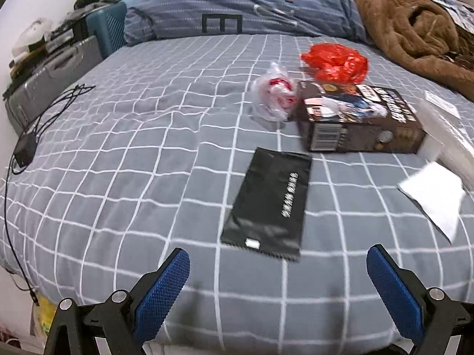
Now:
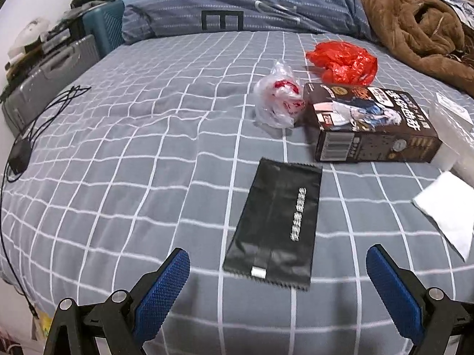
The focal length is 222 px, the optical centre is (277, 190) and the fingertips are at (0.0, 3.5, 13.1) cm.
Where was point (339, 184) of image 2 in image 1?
[328, 170]
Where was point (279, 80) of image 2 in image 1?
[274, 78]
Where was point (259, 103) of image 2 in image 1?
[256, 99]
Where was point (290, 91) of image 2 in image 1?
[284, 88]
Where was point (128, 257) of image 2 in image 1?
[132, 235]
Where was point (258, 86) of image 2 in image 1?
[255, 84]
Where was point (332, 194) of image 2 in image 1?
[321, 179]
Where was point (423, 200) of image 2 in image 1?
[408, 186]
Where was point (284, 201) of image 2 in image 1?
[277, 183]
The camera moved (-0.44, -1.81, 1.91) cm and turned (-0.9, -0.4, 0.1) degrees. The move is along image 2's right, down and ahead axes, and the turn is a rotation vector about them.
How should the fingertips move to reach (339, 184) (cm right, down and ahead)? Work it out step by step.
Same point in image 1: (328, 170)
Lens distortion: small
Corrected for the turn = (328, 170) rotated by (0.9, 0.4, -0.1) degrees = (330, 166)
Parallax in y = 166 - 184 = -18 px
Pixels from centre = 166 - 190 = -24 px
Depth = (focal length × move down - pixels from centre × move ahead) / parallax = (222 × (-1.81) - (-24) × 1.91) / (-18) = (-401.82 - (-45.84)) / (-18) = -355.98 / (-18) = 19.8 cm
Right of the camera = (x - centre x) × depth / focal length = (339 - 277) × 19.8 / 222 = 5.5 cm
Down from the camera = (y - centre y) × depth / focal length = (184 - 190) × 19.8 / 222 = -0.5 cm
From the fingertips = (right, down, depth) - fingertips = (5.5, -0.5, 19.8) - (0.0, 3.5, 13.1) = (5.5, -4.0, 6.7) cm
Would the fingertips close on that exact spot? no
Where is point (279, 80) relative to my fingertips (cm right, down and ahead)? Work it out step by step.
Same point in image 1: (274, 78)
Lens distortion: too large to triangulate
Depth by eye ≈ 22.3 cm
Right of the camera ≈ 0.3 cm
Down from the camera ≈ -12.1 cm
From the fingertips = (right, down, depth) - fingertips = (0.3, -12.1, 22.3) - (0.0, 3.5, 13.1) = (0.3, -15.6, 9.2) cm
Would the fingertips close on that exact spot? no
